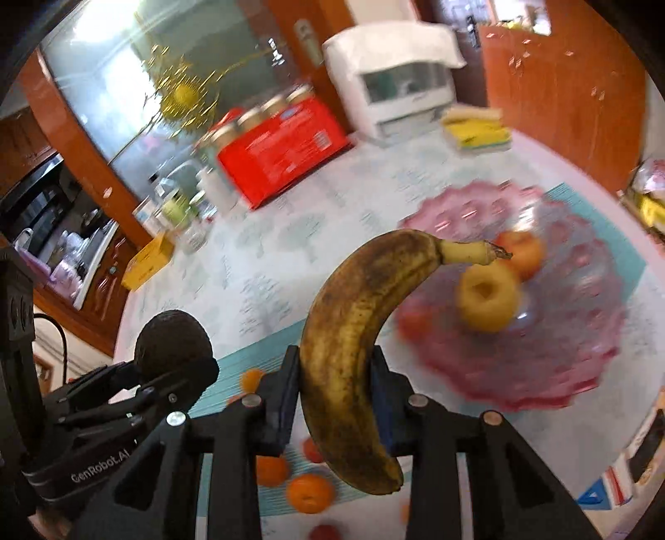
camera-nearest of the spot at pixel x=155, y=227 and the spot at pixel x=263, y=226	spot at pixel x=263, y=226
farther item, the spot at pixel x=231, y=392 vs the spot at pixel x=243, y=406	spot at pixel x=231, y=392
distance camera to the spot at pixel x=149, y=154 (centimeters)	51.3
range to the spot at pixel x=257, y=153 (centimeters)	46.2
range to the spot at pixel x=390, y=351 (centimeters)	26.8
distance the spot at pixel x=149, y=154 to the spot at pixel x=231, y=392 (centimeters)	68.2
